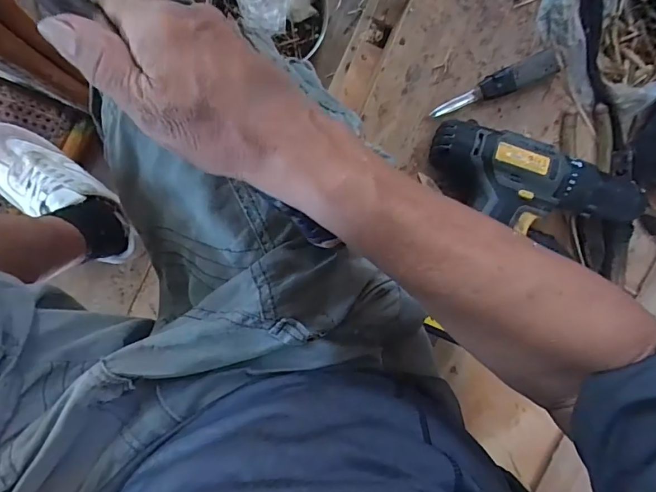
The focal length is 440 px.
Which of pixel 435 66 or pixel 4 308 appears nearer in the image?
pixel 4 308

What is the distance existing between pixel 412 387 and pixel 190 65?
0.843ft

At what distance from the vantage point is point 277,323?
0.993ft

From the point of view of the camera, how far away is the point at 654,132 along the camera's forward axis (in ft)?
1.468

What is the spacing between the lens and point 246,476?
0.220 metres

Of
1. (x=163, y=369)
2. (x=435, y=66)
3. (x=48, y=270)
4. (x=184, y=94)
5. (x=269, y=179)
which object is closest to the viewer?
(x=184, y=94)

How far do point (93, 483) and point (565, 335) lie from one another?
0.318m

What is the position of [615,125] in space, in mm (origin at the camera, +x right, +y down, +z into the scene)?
(295, -124, 455)

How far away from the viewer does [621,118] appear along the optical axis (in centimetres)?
45.4

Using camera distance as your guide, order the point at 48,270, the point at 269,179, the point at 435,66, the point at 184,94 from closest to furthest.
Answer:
the point at 184,94, the point at 269,179, the point at 435,66, the point at 48,270

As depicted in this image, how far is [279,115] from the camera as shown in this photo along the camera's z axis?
7.99 inches

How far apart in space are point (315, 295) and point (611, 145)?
0.365 m

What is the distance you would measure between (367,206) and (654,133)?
40.3 cm

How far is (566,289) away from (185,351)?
0.772 feet

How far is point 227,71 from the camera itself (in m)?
0.192

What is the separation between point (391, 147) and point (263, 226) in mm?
198

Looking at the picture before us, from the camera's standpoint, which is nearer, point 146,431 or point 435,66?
point 146,431

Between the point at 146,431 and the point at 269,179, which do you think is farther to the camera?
the point at 146,431

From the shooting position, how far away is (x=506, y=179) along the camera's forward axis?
41.4cm

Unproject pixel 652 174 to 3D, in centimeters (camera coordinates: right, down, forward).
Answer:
(33.0, -7.3, 45.0)

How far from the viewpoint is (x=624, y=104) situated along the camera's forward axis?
0.445 metres

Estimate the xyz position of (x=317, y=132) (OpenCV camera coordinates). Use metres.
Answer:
(-0.005, -0.054, 0.210)

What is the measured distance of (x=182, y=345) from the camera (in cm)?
30.1
